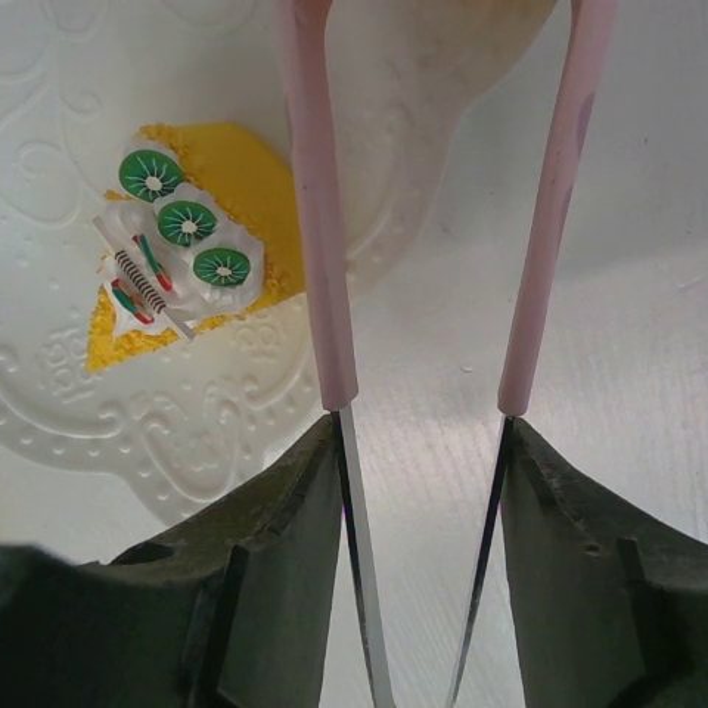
How much left-right adjustment before the fingers are lined up with the yellow wedge at x=185, y=244? (Unit: millimetres) Answer: left: 57 millimetres
Compute the depth of the yellow wedge at x=185, y=244 in camera coordinates. (Unit: millimetres) Answer: roughly 151 millimetres
